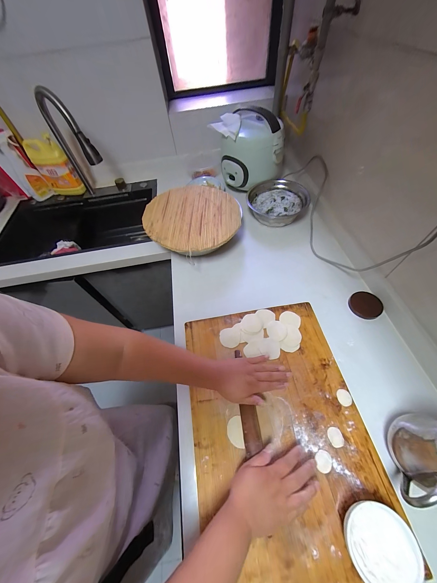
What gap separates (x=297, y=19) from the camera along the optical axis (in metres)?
0.668

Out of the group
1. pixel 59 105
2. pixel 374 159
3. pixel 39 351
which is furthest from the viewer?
pixel 374 159

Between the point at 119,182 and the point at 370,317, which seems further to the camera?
the point at 119,182

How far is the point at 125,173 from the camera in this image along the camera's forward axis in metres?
1.037

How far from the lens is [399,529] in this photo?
0.311m

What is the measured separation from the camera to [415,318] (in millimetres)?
556

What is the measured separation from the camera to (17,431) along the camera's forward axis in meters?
0.197

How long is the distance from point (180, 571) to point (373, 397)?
473 millimetres

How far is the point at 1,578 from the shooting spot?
0.160 m

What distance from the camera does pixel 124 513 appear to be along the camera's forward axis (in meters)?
0.396

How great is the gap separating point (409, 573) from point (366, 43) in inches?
45.77

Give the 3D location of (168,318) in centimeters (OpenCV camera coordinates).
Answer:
(-25.8, 13.8, 106.1)

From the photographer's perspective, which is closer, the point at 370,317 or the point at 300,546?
the point at 300,546

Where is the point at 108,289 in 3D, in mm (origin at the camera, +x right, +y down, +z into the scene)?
(-477, -8, 895)

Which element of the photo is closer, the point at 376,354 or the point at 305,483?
the point at 305,483

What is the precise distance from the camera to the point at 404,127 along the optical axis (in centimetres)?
83.7

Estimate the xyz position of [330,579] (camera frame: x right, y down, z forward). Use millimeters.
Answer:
(176, 451, 324)

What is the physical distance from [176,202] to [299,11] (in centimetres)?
70.1

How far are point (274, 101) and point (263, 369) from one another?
1.057m

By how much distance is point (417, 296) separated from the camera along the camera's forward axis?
55.2 centimetres

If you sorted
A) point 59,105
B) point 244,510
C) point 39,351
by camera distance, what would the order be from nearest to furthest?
point 39,351, point 244,510, point 59,105

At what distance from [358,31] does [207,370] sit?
95.3cm

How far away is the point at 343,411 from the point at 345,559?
216 millimetres
